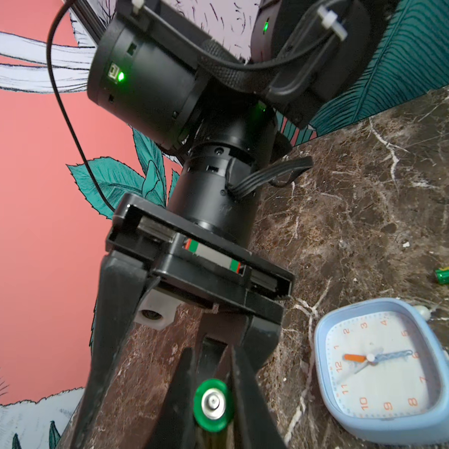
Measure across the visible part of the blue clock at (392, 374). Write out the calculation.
True span ≈ 9.1 cm
Opposite edges: (328, 409), (442, 348)
Span in pixels = sqrt((442 - 328)^2 + (409 - 348)^2) = 129 px
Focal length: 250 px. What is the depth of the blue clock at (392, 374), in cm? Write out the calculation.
Depth = focal length * true span / span in pixels = 250 * 9.1 / 129 = 17.6 cm
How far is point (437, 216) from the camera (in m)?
0.293
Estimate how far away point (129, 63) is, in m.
0.131
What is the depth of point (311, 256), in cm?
35.5
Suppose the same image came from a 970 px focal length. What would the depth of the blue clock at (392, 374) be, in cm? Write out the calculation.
Depth = focal length * true span / span in pixels = 970 * 9.1 / 129 = 68.4 cm
